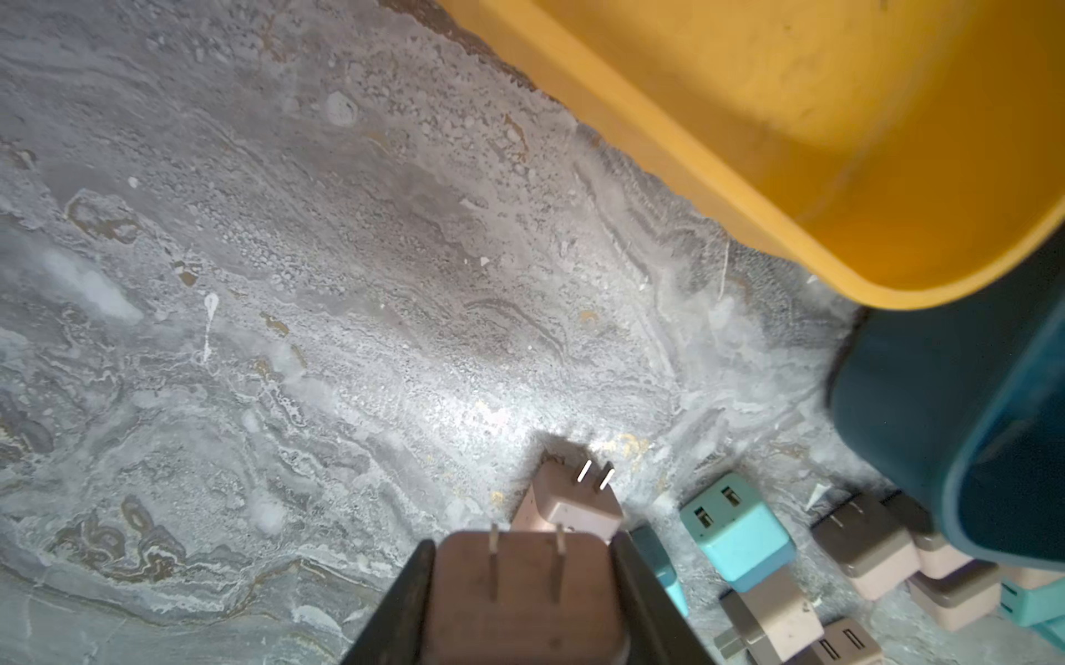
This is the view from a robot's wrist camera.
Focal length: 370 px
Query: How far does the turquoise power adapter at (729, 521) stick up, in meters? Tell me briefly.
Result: It's 0.027 m tall.
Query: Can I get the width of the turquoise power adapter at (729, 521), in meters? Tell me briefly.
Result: It measures about 0.038 m.
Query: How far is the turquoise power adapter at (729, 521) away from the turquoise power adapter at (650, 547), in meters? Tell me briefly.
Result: I'd say 0.044 m.
